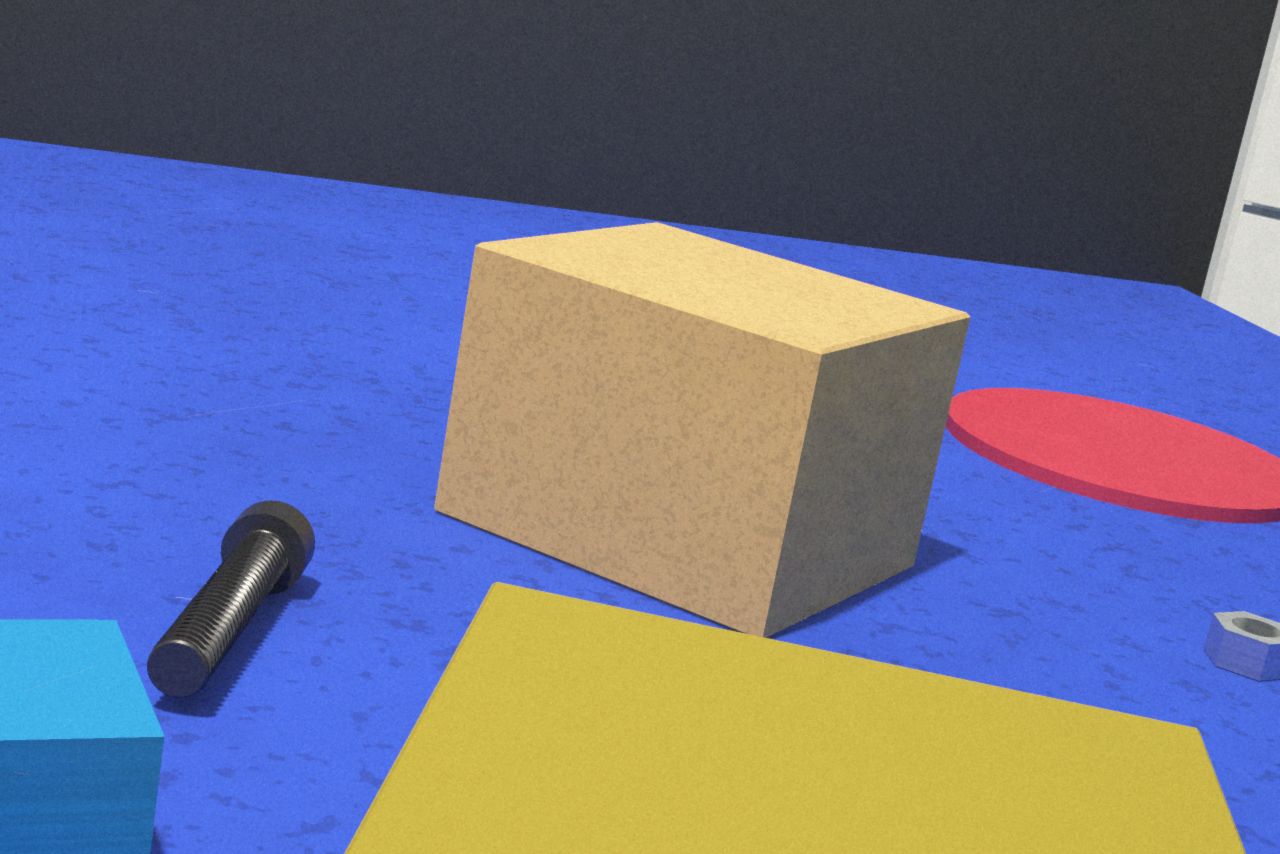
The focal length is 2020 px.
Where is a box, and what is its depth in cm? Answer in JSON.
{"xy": [697, 419], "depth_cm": 38.7}
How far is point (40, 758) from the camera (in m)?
0.23
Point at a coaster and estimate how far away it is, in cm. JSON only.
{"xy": [1120, 454], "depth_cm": 55.8}
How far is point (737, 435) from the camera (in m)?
0.38
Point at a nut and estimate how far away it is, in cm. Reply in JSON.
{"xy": [1245, 645], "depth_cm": 41.5}
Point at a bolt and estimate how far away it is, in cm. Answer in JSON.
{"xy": [232, 595], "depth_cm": 33.3}
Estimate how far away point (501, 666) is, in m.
0.28
